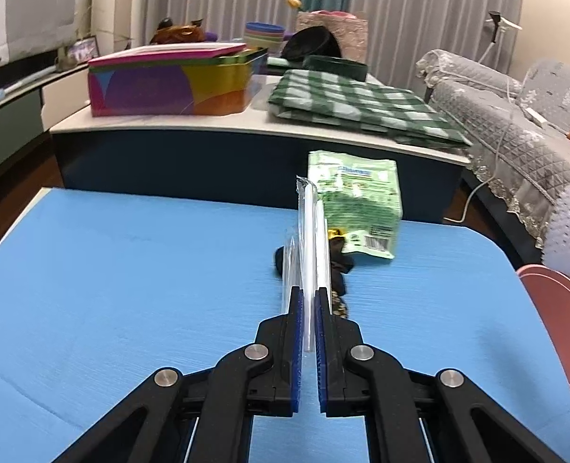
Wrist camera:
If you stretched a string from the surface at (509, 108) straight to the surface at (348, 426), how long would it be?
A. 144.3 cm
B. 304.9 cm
A
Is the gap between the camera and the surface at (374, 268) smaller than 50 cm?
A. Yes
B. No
A
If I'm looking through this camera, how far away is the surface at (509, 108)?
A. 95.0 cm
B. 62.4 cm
A
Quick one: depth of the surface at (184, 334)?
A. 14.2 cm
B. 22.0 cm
B
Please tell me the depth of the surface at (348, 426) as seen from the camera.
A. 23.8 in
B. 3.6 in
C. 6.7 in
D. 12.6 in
C
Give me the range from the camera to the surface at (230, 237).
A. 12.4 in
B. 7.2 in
A
